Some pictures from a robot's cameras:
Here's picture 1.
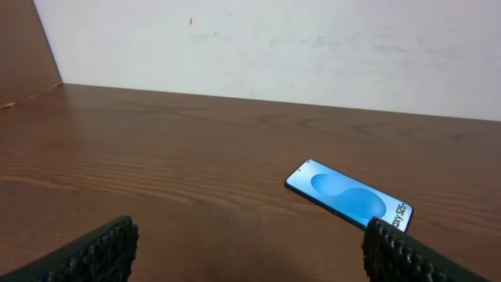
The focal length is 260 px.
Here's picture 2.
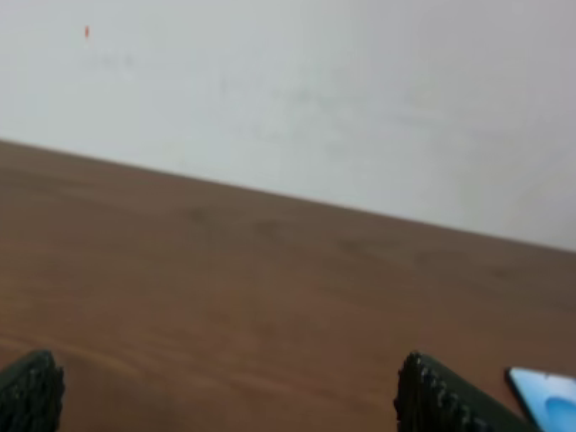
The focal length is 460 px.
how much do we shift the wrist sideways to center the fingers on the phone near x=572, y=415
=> 28.3 centimeters right
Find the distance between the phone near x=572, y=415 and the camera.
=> 38.2 centimeters
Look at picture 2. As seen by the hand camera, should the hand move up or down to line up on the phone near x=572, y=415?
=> Down
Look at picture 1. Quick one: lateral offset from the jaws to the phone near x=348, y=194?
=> 12.9 centimeters right
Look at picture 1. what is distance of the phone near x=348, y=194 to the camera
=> 34.1 centimeters
